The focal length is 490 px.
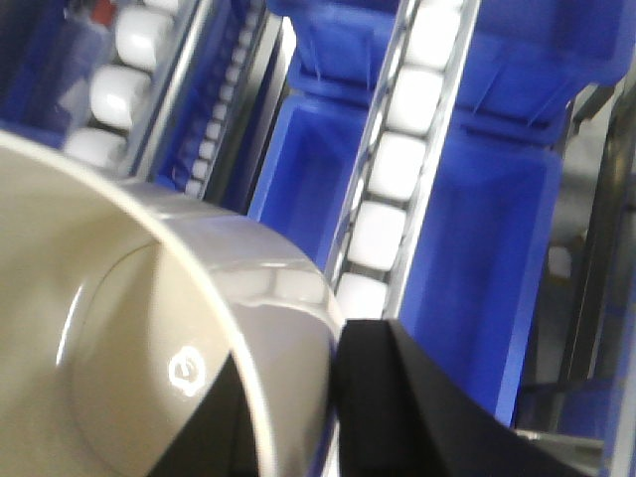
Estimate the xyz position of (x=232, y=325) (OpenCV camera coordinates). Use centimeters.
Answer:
(-1.4, 1.6, 7.6)

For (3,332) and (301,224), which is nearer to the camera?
(3,332)

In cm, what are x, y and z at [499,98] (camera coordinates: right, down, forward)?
(19.9, -13.9, 55.4)

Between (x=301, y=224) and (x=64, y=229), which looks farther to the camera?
(x=301, y=224)

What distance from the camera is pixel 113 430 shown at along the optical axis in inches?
6.16

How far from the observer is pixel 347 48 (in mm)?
534

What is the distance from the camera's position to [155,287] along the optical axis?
16.0 cm

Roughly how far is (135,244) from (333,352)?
8.3cm

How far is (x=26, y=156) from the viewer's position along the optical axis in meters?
0.10

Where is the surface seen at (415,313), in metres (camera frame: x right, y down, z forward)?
(0.138, 0.129, 0.715)

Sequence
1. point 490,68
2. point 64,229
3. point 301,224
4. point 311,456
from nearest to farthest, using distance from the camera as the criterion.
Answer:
1. point 311,456
2. point 64,229
3. point 490,68
4. point 301,224

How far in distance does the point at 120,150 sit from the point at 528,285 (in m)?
0.47

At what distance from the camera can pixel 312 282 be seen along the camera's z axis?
0.394 feet

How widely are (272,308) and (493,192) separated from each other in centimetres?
67.3

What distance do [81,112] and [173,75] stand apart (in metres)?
0.05

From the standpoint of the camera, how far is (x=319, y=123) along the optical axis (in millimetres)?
660

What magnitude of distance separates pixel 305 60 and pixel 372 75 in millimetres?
84

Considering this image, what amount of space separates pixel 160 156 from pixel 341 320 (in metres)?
0.21

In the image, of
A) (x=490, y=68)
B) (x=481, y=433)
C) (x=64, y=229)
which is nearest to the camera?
(x=481, y=433)

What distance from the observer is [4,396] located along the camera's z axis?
0.465ft

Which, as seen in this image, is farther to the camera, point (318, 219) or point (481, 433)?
point (318, 219)

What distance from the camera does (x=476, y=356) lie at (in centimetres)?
65.1

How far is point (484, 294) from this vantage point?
2.310ft
